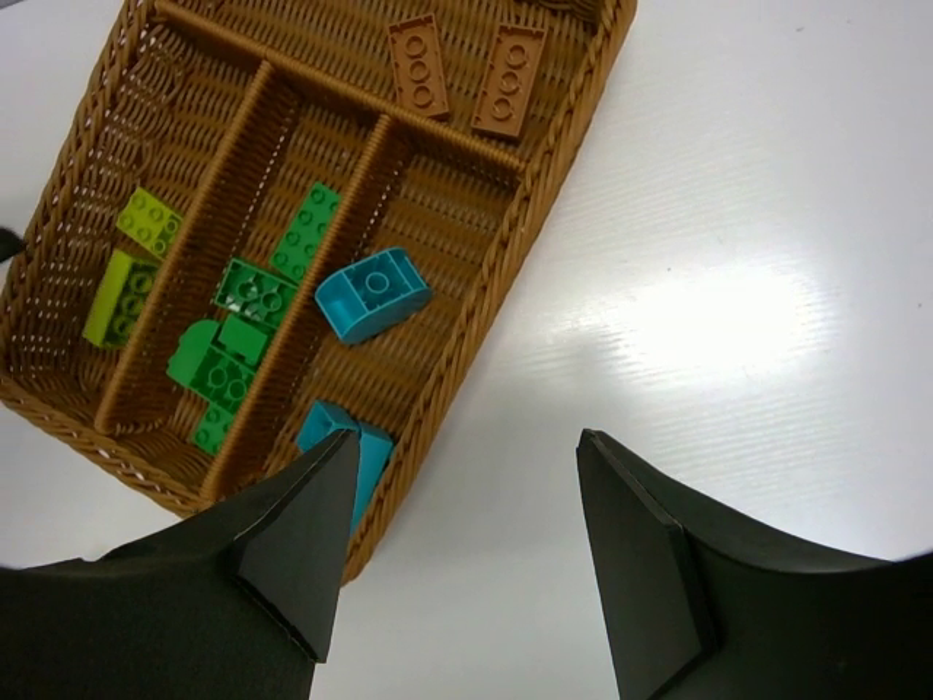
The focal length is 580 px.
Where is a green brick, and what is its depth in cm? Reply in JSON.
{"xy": [127, 280], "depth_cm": 38.5}
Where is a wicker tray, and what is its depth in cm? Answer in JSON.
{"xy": [222, 105], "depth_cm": 39.7}
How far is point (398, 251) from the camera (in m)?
0.346
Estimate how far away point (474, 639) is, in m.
0.369
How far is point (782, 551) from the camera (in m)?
0.069
